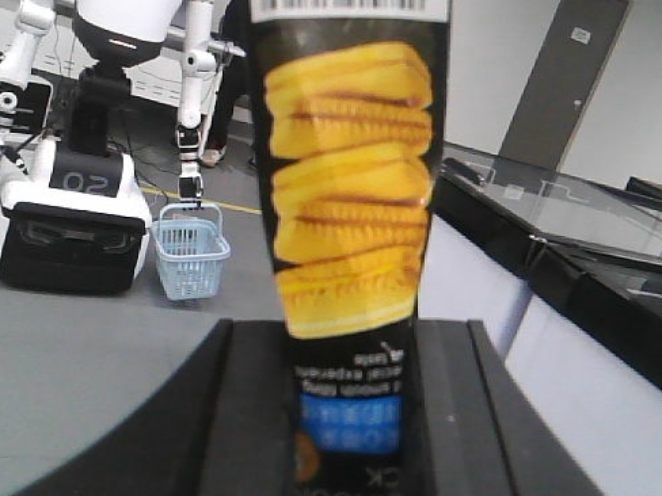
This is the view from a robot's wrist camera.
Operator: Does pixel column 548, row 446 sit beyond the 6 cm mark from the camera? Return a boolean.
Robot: True
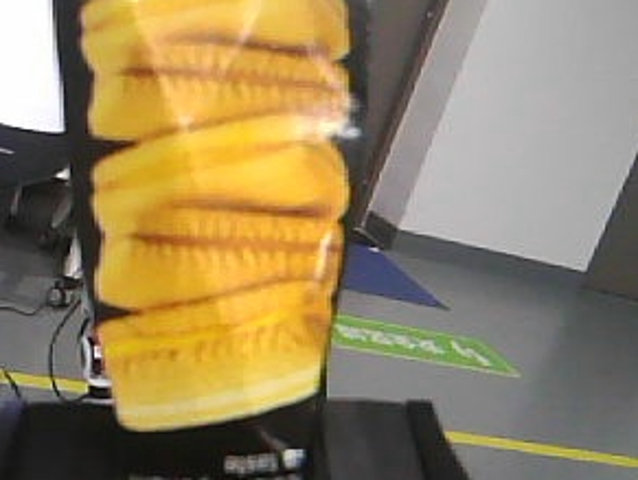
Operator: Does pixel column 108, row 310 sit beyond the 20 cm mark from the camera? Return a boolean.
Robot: False
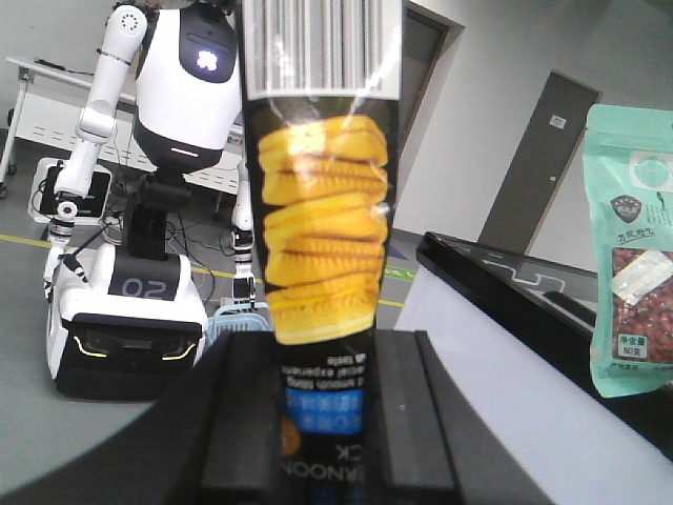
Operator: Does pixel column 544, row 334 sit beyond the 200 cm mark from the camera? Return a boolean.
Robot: False
